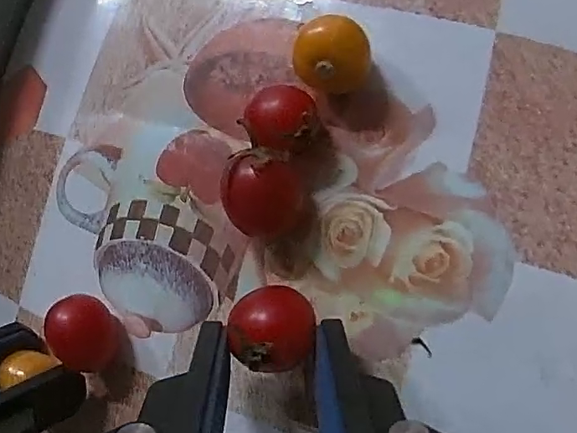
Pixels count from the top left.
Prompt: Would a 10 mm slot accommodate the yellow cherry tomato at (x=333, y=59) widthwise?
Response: No

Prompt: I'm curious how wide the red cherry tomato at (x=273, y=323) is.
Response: Looks like 20 mm.

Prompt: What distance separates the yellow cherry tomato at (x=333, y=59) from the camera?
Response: The yellow cherry tomato at (x=333, y=59) sits about 129 mm away.

